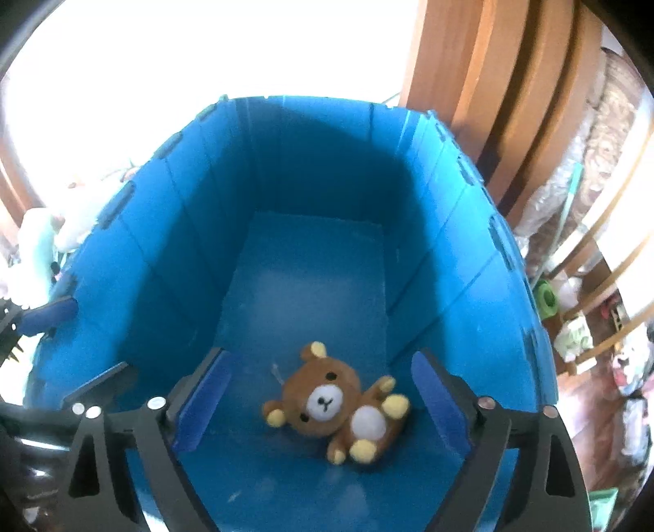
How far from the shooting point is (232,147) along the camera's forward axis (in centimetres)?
42.9

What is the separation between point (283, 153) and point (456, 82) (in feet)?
1.282

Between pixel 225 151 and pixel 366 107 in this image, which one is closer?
pixel 366 107

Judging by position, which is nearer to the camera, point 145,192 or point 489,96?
point 145,192

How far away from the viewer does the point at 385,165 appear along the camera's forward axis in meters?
0.445

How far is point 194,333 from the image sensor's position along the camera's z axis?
1.265 feet

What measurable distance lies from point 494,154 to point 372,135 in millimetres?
314

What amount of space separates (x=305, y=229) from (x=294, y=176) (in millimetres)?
123

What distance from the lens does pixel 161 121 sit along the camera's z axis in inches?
18.64

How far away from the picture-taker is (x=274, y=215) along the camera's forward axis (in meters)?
0.567

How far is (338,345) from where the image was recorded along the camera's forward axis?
1.363ft

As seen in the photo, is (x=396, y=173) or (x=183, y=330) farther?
(x=396, y=173)

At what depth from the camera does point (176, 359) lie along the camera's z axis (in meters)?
0.332

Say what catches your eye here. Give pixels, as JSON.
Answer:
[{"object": "bear", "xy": [339, 409]}]

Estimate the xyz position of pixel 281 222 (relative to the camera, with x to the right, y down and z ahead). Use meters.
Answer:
(-0.092, -0.129, 0.557)

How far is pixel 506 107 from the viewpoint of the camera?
1.107ft

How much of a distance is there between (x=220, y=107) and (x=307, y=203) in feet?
0.925

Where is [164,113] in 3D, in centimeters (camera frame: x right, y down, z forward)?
(-41.7, -43.8, 45.6)
